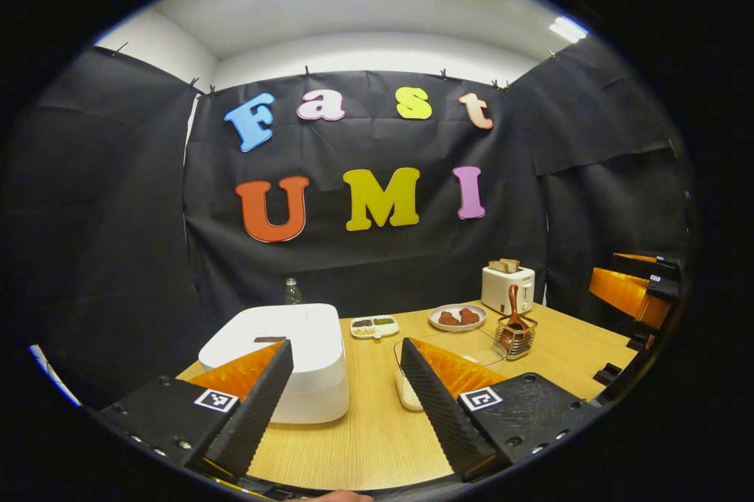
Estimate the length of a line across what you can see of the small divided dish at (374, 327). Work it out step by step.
Actual size ≈ 15.4 cm
Edge pixels: (349, 327), (399, 327)
Apparent size = 399 - 349 = 50 px
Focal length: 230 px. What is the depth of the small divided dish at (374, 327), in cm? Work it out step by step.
Distance from the camera = focal length * actual size / apparent size = 230 * 15.4 / 50 = 70.8 cm
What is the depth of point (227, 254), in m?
0.865
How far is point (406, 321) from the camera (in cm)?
73.5
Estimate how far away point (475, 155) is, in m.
0.915
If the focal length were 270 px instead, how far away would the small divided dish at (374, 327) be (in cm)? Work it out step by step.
Distance from the camera = focal length * actual size / apparent size = 270 * 15.4 / 50 = 83.2 cm
